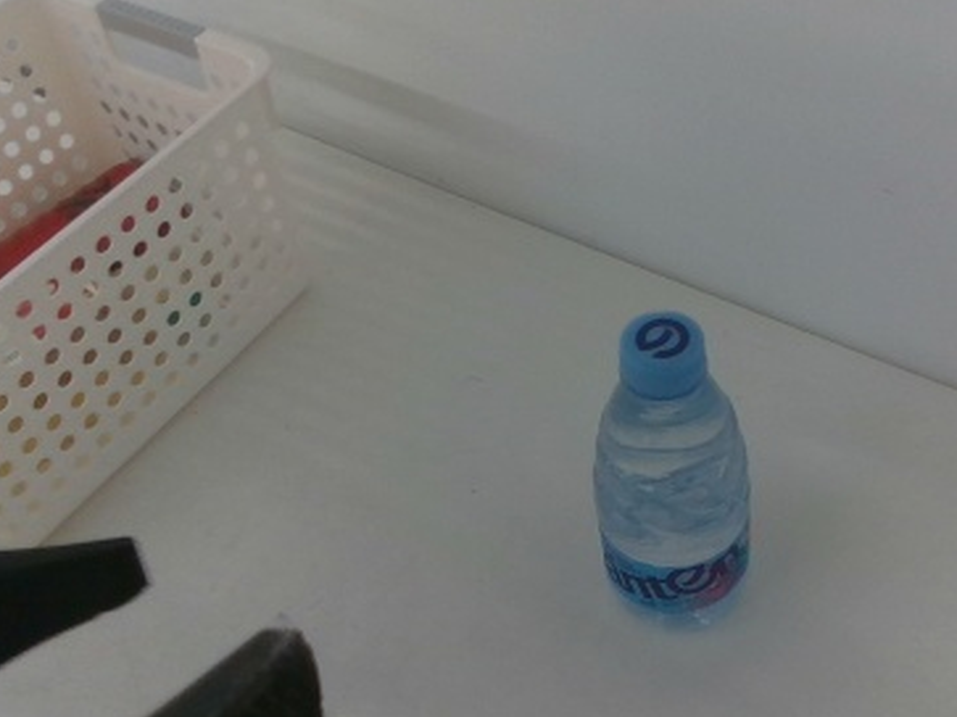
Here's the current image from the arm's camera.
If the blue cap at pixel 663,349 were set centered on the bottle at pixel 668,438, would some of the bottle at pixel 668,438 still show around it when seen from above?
yes
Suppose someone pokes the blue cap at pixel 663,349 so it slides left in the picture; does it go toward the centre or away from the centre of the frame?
toward the centre
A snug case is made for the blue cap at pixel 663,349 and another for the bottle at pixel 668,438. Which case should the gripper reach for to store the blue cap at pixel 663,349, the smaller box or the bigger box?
the smaller box
